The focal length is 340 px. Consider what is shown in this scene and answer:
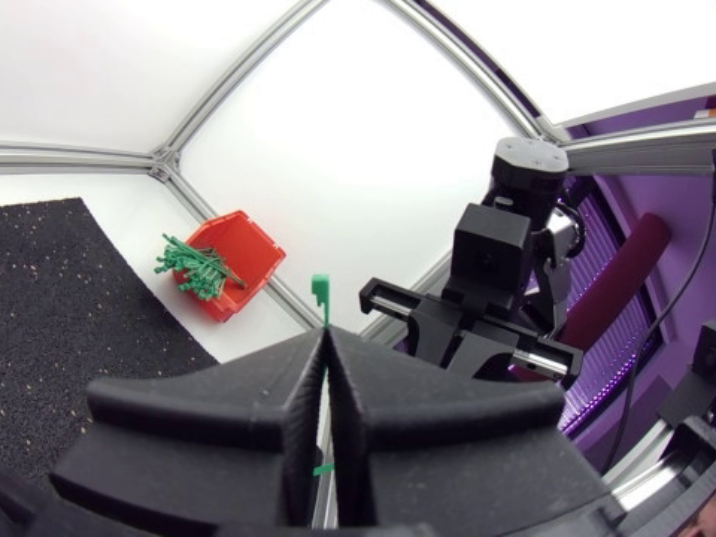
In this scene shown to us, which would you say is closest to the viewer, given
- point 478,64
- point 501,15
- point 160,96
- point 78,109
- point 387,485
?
point 387,485

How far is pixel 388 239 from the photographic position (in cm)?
81.8

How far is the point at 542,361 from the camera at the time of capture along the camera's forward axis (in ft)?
0.615

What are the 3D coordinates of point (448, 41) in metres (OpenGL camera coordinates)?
(0.237, 0.549, -0.675)

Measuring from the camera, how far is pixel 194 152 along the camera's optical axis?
76.8 cm

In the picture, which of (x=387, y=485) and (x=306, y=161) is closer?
(x=387, y=485)

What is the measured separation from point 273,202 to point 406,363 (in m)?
0.782

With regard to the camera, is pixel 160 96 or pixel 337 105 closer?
pixel 160 96

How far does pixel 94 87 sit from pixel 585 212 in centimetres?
312.9

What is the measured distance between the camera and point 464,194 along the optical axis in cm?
79.1

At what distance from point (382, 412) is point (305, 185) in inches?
31.07

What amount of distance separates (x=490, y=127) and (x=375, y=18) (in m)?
0.401

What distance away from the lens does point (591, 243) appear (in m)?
2.448

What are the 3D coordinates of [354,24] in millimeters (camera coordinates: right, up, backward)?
(5, 607, -689)

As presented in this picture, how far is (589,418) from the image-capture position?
2.625 m

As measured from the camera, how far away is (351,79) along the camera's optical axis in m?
0.727

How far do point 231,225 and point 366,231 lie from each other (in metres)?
0.317

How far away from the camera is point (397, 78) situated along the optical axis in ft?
2.377

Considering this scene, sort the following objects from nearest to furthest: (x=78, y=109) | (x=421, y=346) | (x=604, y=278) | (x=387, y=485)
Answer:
(x=387, y=485) → (x=421, y=346) → (x=78, y=109) → (x=604, y=278)

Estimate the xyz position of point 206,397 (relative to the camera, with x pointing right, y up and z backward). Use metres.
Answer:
(-0.021, -0.019, -0.042)

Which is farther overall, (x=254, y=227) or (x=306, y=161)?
(x=306, y=161)

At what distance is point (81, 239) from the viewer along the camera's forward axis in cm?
37.1

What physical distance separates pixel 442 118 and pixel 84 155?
31.20 inches
